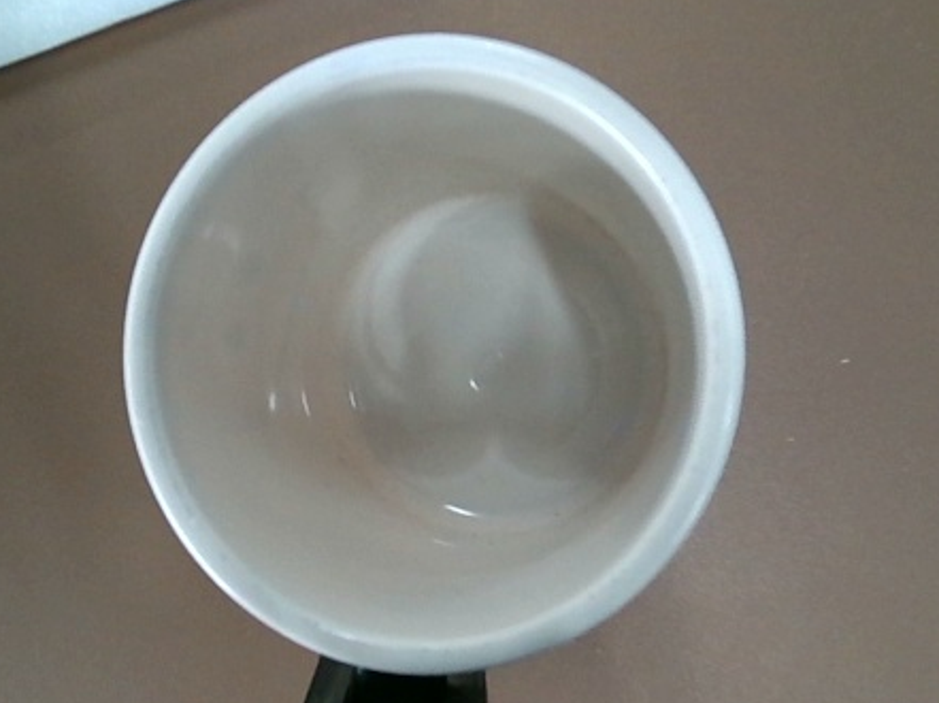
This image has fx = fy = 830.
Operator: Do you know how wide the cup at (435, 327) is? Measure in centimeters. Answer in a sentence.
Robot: A gripper closing on the cup at (435, 327) needs an opening of about 10.2 cm.
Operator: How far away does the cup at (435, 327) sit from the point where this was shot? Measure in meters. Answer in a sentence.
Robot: In camera coordinates, the cup at (435, 327) has a depth of 0.208 m.
